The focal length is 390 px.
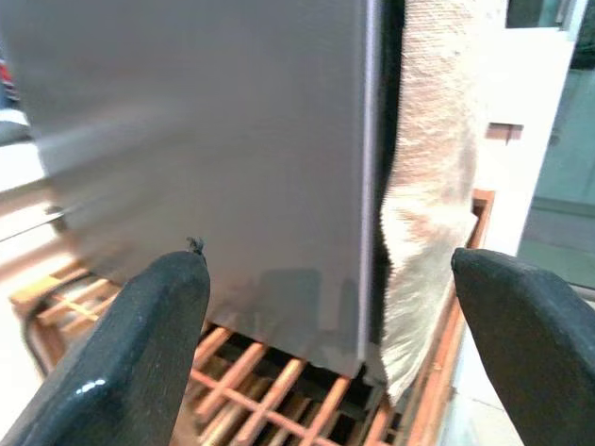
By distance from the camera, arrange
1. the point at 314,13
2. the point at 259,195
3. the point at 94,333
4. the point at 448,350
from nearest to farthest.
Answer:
the point at 94,333, the point at 314,13, the point at 259,195, the point at 448,350

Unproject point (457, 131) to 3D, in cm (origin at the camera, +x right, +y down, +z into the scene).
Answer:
(10.0, -5.7, 23.6)

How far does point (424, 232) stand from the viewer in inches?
9.82

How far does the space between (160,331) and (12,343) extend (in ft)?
1.804

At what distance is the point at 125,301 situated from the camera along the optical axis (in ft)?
0.223

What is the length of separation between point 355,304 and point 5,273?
1.503ft

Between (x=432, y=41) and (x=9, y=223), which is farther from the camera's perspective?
(x=9, y=223)

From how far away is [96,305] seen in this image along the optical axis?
0.474 m

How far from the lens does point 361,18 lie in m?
0.174

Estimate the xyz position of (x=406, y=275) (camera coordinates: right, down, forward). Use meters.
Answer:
(0.073, 0.036, 0.252)

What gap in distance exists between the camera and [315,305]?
270mm

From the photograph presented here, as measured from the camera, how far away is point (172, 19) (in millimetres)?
225

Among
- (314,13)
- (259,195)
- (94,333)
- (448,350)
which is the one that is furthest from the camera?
(448,350)

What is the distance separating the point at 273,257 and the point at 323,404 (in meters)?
0.130

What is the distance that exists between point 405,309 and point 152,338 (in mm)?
236

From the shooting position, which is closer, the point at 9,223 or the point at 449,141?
the point at 449,141

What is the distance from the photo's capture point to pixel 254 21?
0.649 feet

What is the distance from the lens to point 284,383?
31.0 cm

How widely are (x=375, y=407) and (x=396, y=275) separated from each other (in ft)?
0.417

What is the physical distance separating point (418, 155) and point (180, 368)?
17.9 centimetres

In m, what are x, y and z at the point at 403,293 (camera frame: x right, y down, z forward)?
(0.072, 0.049, 0.259)

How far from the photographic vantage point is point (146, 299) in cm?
6.9

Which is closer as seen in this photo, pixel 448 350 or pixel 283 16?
pixel 283 16
